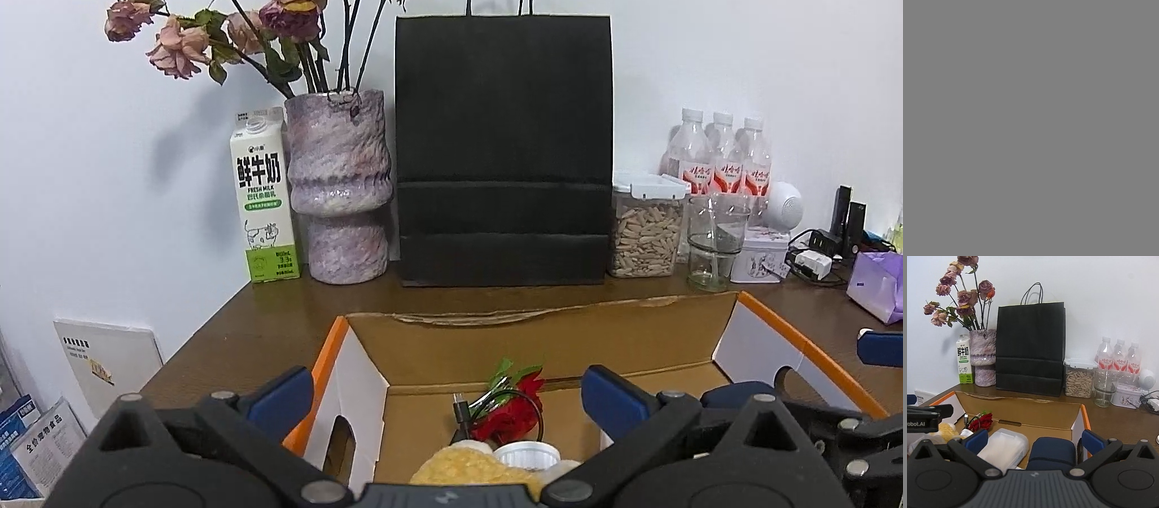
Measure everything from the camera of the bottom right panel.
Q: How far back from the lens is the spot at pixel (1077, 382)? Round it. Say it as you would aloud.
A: nineteen inches
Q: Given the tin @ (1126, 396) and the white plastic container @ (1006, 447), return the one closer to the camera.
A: the white plastic container
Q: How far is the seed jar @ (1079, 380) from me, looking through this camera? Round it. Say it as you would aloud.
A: nineteen inches
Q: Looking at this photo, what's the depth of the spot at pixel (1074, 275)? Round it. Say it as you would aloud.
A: eighteen inches
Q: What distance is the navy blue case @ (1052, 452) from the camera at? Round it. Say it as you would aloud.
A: eight inches
